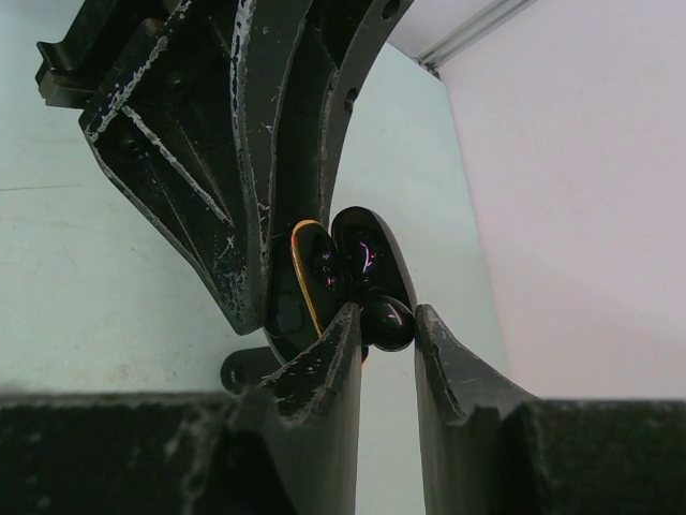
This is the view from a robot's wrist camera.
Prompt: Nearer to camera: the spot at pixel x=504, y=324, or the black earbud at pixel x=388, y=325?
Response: The black earbud at pixel x=388, y=325, it seems.

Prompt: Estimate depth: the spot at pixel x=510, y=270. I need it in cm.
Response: Close to 77 cm.

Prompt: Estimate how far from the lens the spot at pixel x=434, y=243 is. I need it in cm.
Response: Somewhere near 71 cm.

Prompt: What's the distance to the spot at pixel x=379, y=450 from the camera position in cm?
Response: 50 cm.

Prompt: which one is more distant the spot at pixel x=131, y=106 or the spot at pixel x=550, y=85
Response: That's the spot at pixel x=550, y=85.

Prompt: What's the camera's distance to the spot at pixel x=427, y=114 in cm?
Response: Close to 82 cm.

